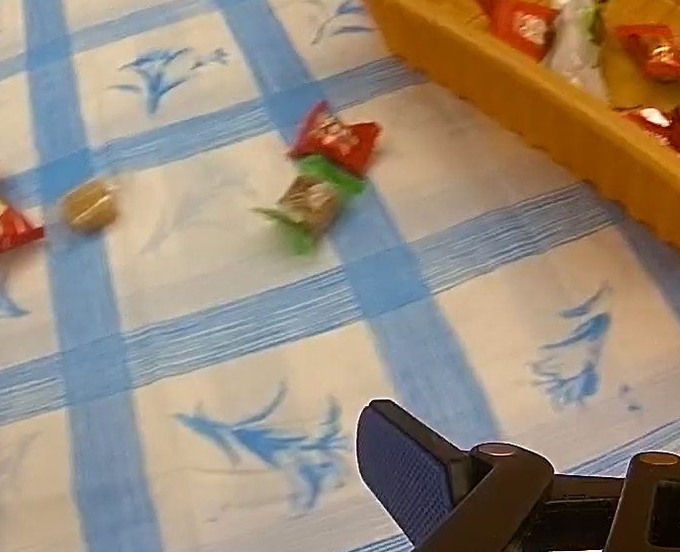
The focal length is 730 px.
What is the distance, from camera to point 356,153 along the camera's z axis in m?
0.320

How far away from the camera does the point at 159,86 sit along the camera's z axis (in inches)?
14.58

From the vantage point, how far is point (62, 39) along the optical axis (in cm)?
40.6

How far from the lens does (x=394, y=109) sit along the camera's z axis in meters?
0.347

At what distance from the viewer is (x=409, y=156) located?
0.329 metres

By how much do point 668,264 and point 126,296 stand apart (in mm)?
226

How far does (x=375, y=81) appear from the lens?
1.178ft

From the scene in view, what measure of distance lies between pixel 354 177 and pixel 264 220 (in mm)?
43

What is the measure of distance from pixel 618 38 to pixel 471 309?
186 mm

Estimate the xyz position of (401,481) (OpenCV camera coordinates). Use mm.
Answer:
(11, 33, 115)

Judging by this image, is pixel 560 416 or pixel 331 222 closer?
pixel 560 416

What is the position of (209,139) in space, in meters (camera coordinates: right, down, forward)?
(-0.061, -0.065, 0.345)

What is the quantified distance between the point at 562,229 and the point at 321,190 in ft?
0.337

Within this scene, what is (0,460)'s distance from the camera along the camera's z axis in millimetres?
255

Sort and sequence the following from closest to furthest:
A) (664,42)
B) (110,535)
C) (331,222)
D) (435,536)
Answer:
(435,536)
(110,535)
(331,222)
(664,42)

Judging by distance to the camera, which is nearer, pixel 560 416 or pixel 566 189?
pixel 560 416

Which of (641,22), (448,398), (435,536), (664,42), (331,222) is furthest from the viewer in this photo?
(641,22)

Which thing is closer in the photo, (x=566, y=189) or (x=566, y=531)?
(x=566, y=531)

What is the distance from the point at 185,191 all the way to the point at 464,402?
0.514 ft

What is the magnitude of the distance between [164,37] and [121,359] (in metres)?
0.206

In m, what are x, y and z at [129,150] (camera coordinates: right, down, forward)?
(-0.101, -0.061, 0.344)

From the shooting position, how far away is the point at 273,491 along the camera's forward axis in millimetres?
246

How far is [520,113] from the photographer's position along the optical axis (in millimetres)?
308
